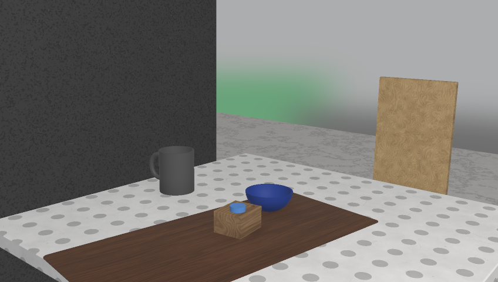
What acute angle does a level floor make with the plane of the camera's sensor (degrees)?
78°.
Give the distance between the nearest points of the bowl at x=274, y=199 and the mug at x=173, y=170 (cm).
14.8 cm.
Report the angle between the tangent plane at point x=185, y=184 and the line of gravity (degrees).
0°.
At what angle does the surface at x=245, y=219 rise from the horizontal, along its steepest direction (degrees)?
90°.
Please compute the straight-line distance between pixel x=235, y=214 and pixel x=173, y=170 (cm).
26.7 cm.
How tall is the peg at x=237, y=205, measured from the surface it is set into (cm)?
0.9 cm.
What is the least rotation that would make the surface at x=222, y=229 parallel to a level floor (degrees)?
90°.
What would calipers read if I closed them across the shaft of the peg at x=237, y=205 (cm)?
2.9 cm.
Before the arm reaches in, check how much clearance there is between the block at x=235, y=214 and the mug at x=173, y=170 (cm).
19.5 cm.
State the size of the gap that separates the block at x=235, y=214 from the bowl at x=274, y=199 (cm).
4.7 cm.
